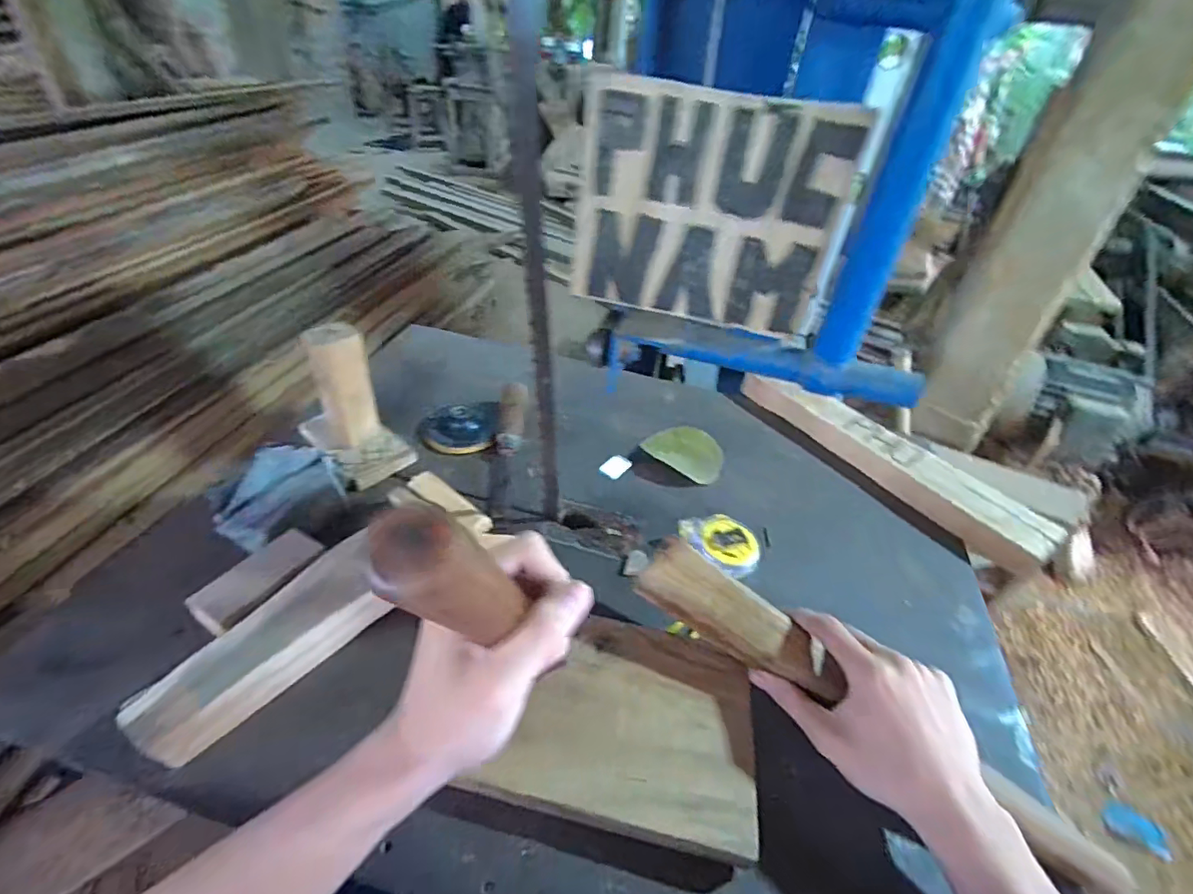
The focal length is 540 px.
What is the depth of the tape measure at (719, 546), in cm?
54.0
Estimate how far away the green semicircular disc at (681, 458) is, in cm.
66.8
